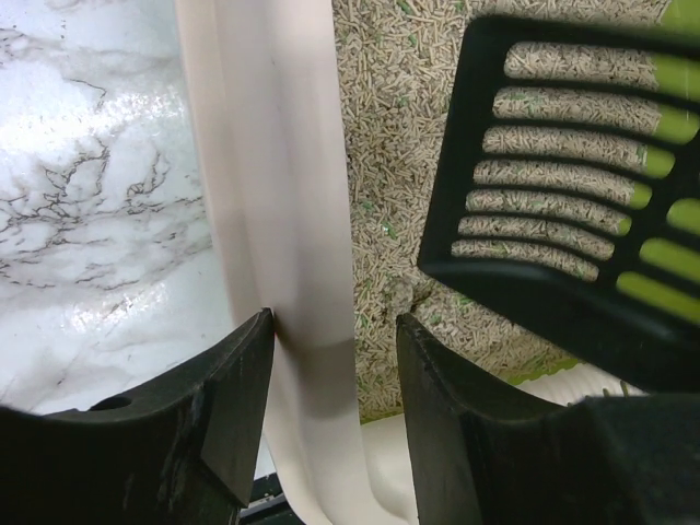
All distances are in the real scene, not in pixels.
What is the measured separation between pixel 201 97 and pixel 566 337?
0.151 meters

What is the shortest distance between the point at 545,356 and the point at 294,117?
28.2 centimetres

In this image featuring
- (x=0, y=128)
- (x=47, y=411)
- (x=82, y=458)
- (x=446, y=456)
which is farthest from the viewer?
(x=47, y=411)

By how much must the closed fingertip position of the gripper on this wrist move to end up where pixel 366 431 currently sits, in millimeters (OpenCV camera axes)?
(13, 60, 56)

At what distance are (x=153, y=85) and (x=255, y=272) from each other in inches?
4.62

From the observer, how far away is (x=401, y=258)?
0.265m

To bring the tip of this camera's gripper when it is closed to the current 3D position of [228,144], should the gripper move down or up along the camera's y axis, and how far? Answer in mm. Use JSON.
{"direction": "up", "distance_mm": 61}

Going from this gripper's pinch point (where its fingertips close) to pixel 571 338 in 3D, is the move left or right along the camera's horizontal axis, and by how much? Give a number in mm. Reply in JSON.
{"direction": "right", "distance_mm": 84}

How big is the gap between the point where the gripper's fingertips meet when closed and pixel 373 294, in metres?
0.115

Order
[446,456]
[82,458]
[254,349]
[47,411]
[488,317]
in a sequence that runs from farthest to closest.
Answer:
[488,317] > [47,411] > [254,349] > [446,456] > [82,458]

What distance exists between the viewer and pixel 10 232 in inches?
8.17

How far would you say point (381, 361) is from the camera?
277 mm

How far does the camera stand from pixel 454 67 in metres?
0.233

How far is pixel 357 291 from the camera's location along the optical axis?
0.261 m

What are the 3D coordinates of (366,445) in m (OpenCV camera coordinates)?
(0.007, 0.083, 0.199)

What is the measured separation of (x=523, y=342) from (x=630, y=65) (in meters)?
0.192

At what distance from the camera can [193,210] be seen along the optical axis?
229mm

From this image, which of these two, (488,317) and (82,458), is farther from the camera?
(488,317)

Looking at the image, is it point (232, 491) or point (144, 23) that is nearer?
point (232, 491)

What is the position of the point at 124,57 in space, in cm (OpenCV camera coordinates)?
(-10.8, -9.9, 20.0)

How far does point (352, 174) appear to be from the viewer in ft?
0.788

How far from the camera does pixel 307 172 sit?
0.112 m

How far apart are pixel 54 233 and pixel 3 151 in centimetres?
4.2

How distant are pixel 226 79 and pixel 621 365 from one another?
0.166 meters

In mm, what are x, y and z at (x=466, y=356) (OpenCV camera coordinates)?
(78, 61, 296)

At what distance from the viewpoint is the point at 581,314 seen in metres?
0.150

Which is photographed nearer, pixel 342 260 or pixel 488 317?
pixel 342 260
